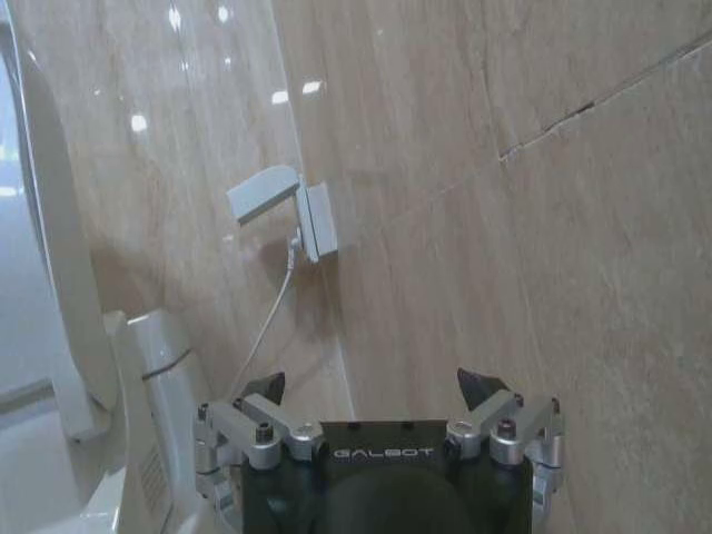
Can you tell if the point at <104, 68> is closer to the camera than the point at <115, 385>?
no
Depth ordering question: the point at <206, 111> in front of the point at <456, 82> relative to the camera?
no
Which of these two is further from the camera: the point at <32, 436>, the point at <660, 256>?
the point at <32, 436>
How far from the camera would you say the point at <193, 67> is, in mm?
687mm
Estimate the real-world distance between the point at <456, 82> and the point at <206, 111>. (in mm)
573mm
